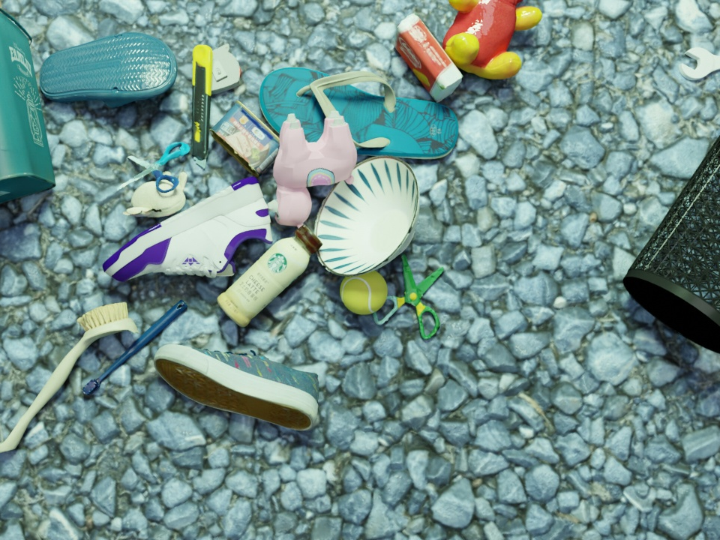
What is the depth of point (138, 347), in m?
0.96
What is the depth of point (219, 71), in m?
1.00
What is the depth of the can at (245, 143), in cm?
98.1
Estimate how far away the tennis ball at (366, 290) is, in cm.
95.3
